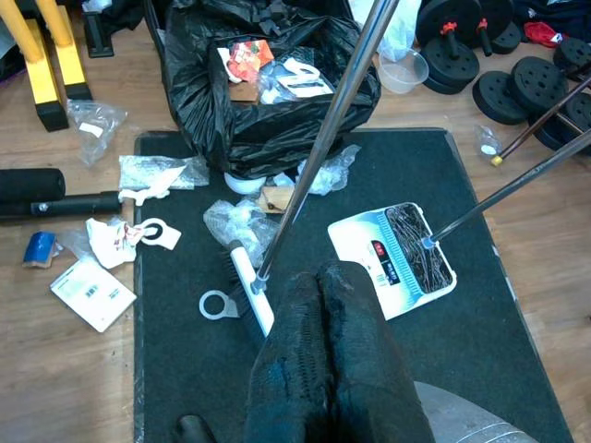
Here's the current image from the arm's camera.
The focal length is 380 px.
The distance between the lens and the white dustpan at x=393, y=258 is 0.875 metres.
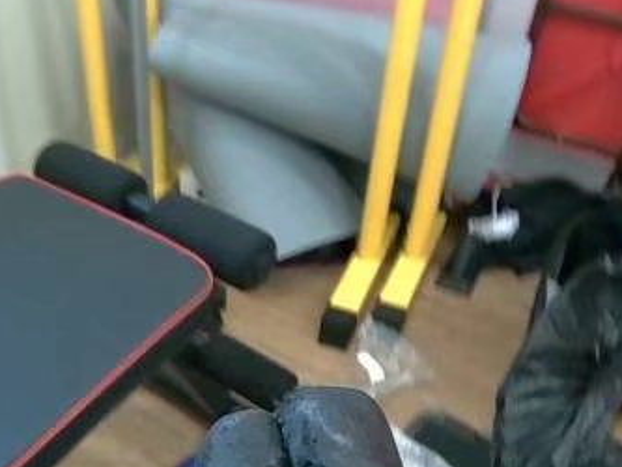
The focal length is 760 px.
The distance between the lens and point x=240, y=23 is 1.146 metres.
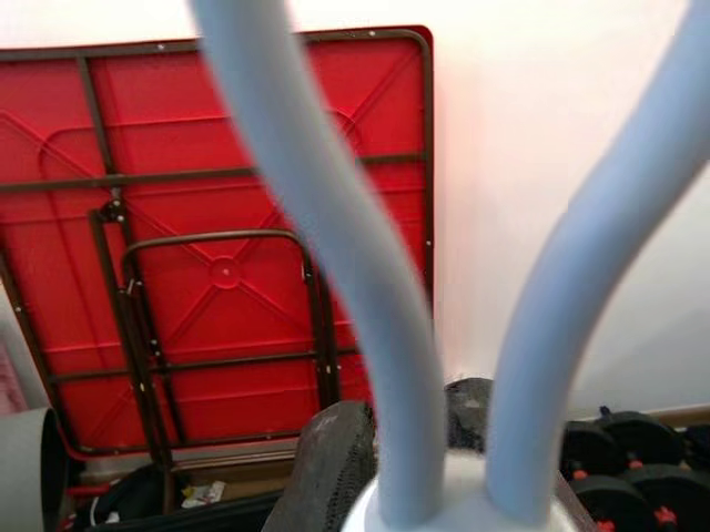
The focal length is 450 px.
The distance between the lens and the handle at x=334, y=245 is 0.047 metres.
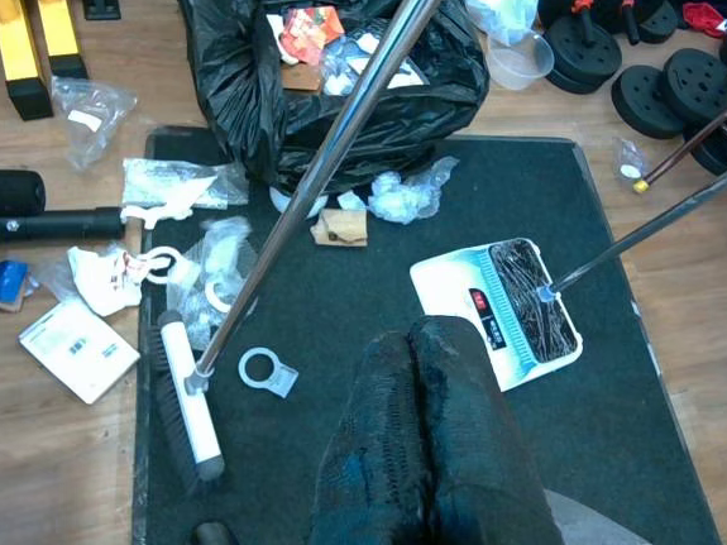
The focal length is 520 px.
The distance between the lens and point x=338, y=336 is 0.820 metres.
